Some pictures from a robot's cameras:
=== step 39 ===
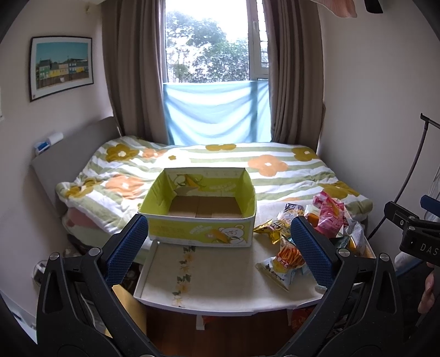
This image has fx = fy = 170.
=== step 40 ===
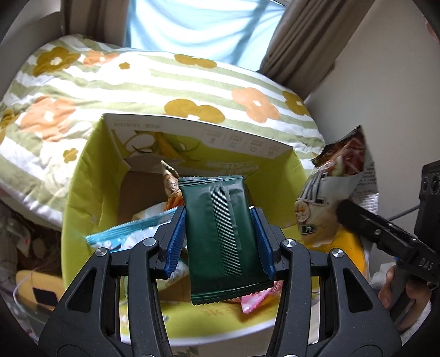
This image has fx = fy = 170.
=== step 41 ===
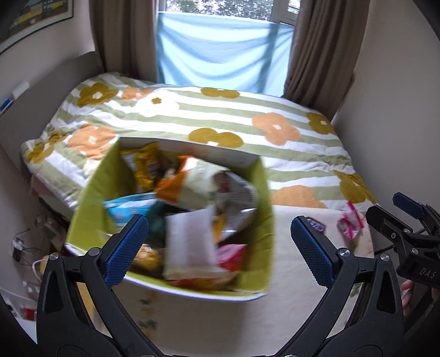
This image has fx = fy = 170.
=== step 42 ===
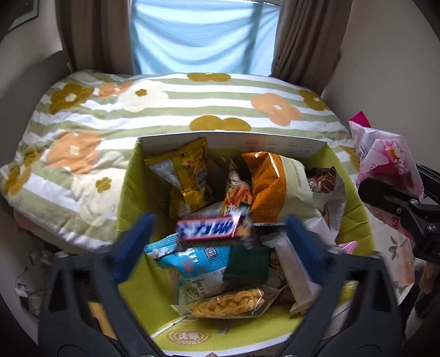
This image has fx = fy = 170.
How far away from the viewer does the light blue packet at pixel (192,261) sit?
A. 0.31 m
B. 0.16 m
B
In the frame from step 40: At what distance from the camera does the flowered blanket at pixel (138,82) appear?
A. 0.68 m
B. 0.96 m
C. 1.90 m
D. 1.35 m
A
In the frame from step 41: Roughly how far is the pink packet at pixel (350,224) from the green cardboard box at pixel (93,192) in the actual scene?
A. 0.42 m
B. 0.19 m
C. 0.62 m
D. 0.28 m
C
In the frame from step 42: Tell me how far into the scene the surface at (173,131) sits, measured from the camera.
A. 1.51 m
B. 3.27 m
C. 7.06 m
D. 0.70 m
D
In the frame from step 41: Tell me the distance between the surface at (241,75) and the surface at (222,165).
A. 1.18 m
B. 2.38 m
A
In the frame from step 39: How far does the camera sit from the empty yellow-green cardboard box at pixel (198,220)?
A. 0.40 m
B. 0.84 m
A
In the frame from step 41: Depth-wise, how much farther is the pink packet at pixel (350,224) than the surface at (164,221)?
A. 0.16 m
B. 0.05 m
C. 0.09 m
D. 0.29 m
C
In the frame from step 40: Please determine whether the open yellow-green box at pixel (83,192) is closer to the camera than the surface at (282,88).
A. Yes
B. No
A
